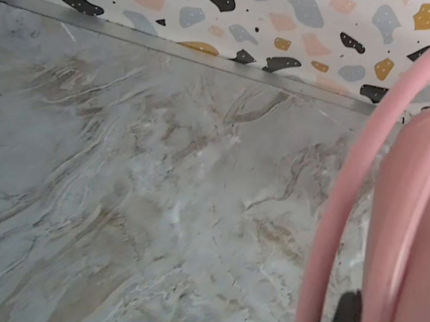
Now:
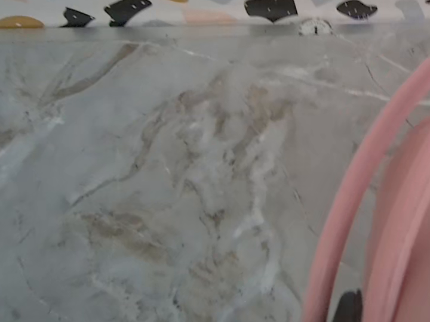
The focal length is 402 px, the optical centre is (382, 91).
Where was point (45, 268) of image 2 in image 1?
[231, 250]
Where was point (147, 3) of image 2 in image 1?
[298, 64]
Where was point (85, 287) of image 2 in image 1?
[255, 272]
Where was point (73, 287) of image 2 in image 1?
[248, 270]
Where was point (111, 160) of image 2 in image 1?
[272, 182]
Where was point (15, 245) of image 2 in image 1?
[211, 227]
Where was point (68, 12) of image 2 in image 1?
[241, 52]
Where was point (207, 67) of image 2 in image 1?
[334, 128]
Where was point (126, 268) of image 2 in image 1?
[282, 267]
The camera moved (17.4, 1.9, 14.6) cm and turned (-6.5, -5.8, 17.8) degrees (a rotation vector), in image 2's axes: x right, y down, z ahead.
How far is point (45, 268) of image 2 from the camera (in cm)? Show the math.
In image 1: (231, 250)
Lens distortion: small, but non-square pixels can throw off triangulation
Estimated depth: about 28.4 cm
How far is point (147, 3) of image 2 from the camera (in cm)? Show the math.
In image 1: (298, 64)
Lens distortion: small, but non-square pixels can throw off triangulation
Estimated depth: about 43.1 cm
